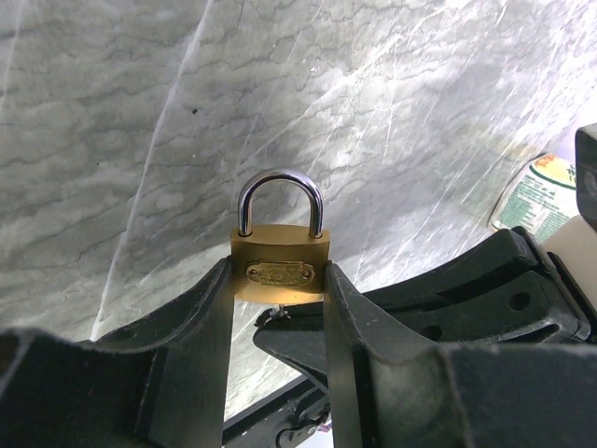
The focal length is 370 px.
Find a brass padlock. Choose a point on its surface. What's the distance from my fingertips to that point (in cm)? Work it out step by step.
Where the fingertips would meet: pixel (282, 269), depth: about 14.9 cm
Brass padlock: pixel (278, 259), depth: about 13.6 cm
Ahead = object depth - fingertip depth = 13.6 - 14.9 = -1.3 cm
Right of the fingertips: about -0.1 cm
Down from the fingertips: about -0.6 cm
Distance = sqrt(ahead^2 + right^2 + down^2) = sqrt((-1.3)^2 + (-0.1)^2 + (-0.6)^2) = 1.4 cm
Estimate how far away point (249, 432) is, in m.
0.31
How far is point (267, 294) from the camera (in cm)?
14.4
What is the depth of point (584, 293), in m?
0.14
